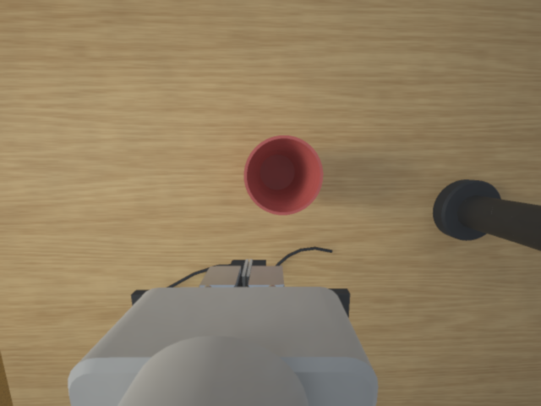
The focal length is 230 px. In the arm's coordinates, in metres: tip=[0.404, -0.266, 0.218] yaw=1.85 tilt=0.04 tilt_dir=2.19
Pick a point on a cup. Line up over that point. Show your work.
Cup: at (283, 175)
Going straight down, the gripper lands at: (256, 215)
Offset right in the image: about 0.041 m
Offset up in the image: about 0.058 m
Image right, in the arm's axes = (cos(yaw), sin(yaw)) = (cos(1.85), sin(1.85)) = (-0.276, 0.961)
Image up, in the arm's axes = (-sin(yaw), cos(yaw)) = (-0.961, -0.276)
Move = offset right * image right + offset up * image up = 0.041 * (-0.276, 0.961) + 0.058 * (-0.961, -0.276) = (-0.067, 0.023) m
Goal = tip + move = (0.404, -0.266) + (-0.067, 0.023) = (0.337, -0.243) m
Distance to move = sqrt((-0.067)^2 + 0.023^2) = 0.071 m
Lined up already (within 0.02 m)? 0.071 >= 0.02, so no
